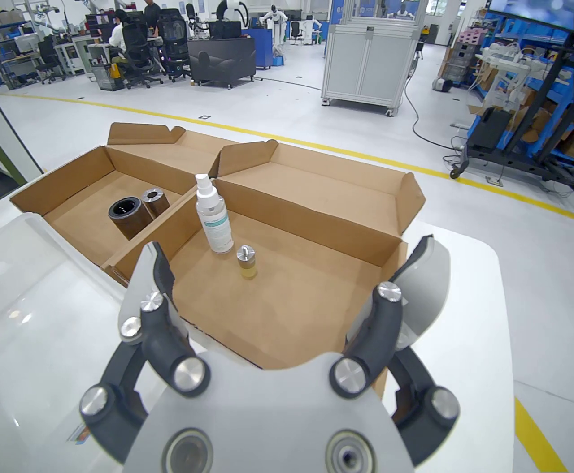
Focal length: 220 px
> Which one is more in the foreground, the pale glossy floor at pixel (277, 103) or the aluminium-framed machine enclosure at pixel (371, 54)? Answer in a sentence.
The aluminium-framed machine enclosure is closer.
> Which is the more distant of point (347, 97) and point (319, 40)? Answer in a sentence.
That's point (319, 40).
> Depth check: which is nearer the camera, point (158, 50) or point (227, 13)? Answer in a sentence.
That's point (227, 13).
